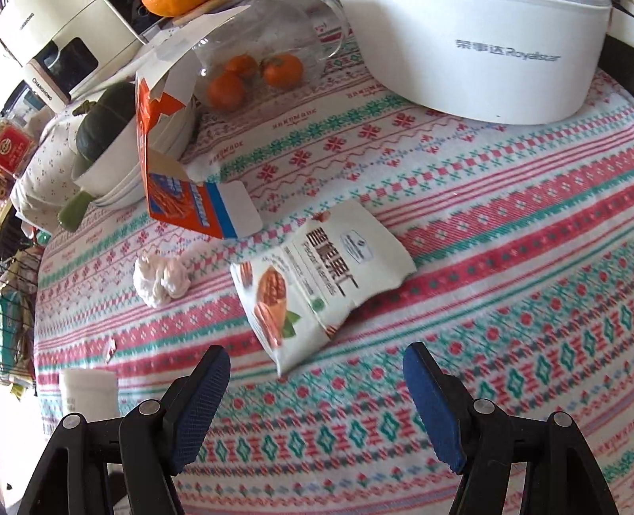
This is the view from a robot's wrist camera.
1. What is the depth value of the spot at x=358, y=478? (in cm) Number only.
12.6
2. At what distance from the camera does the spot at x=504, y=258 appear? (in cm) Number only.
14.0
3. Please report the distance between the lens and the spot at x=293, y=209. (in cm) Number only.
20.3
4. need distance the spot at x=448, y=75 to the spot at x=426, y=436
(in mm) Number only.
218
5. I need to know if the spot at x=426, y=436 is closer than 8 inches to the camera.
yes
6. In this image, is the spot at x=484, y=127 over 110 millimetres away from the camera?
yes
